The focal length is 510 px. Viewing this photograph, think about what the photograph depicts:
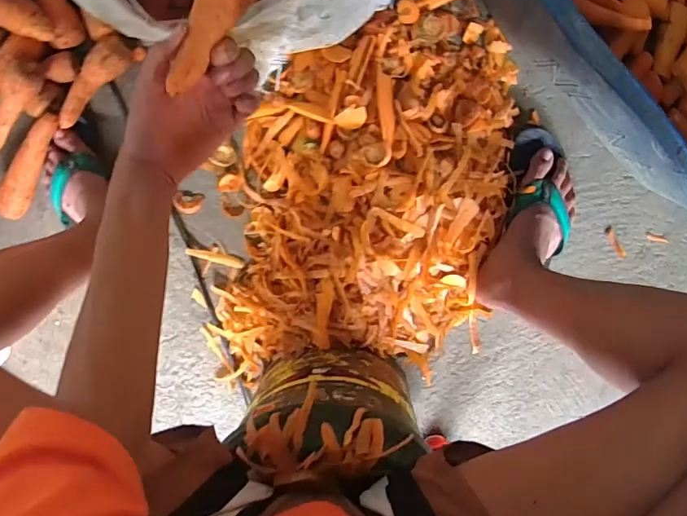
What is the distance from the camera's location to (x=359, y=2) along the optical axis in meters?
0.582

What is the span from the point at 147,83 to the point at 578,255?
2.233 feet

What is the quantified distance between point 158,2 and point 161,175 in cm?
33.9

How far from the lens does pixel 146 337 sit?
14.36 inches

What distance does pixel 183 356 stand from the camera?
0.793m

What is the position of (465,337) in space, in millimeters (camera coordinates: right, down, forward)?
(199, 122, 781)

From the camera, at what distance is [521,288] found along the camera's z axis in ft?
2.004

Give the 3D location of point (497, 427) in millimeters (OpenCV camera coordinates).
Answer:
(282, 281, 814)

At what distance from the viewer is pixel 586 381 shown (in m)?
0.802

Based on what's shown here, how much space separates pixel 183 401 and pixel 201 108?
1.912 ft

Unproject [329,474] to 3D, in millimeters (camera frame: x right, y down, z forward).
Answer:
(-4, 212, 470)

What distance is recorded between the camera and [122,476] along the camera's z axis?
11.02 inches

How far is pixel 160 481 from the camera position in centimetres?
36.8

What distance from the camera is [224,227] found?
748 mm

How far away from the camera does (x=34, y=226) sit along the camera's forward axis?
2.397 feet

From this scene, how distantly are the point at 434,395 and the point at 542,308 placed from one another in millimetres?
291
